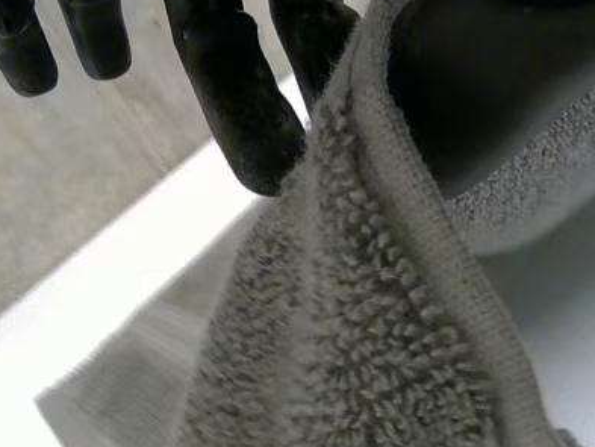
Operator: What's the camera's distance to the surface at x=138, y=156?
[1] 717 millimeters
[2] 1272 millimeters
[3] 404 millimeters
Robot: 1
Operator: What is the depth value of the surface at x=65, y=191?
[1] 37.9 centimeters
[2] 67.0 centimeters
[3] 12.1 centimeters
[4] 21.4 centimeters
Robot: 2
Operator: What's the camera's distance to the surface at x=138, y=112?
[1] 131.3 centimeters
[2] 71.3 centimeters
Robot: 2
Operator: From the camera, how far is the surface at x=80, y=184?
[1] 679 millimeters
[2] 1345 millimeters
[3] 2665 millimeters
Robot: 1
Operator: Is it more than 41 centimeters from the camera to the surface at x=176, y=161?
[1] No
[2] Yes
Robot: 2
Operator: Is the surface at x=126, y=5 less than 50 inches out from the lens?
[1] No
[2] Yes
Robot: 2
